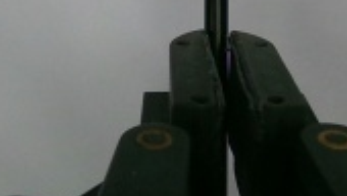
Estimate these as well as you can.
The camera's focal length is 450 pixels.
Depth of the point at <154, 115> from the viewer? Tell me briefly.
Around 8.4 cm.
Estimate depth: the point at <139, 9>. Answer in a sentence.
The camera is 14.5 cm from the point at <139, 9>.
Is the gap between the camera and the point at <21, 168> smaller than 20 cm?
yes
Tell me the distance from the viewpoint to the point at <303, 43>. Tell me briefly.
Around 14.2 cm.
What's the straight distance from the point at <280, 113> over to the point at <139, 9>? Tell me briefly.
8.3 cm
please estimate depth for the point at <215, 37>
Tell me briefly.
About 9.3 cm.
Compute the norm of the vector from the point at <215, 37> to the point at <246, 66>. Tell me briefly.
Roughly 1.0 cm in a straight line.
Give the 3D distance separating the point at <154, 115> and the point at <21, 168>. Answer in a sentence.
The distance is about 7.8 cm.
